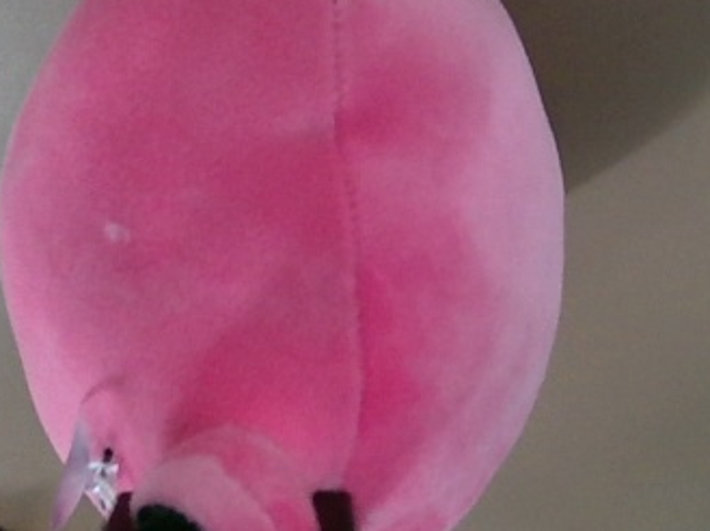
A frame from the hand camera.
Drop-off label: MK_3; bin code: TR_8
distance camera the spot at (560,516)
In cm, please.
approx. 47.7 cm

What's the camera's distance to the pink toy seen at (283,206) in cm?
approx. 14.5 cm

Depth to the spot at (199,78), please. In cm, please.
approx. 14.7 cm

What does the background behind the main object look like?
A plain grayish-beige surface

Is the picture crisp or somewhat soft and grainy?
Somewhat soft and grainy

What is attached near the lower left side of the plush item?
A small shiny tag

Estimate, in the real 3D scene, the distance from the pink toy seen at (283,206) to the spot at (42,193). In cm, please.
approx. 4.8 cm

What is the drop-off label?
MK_3

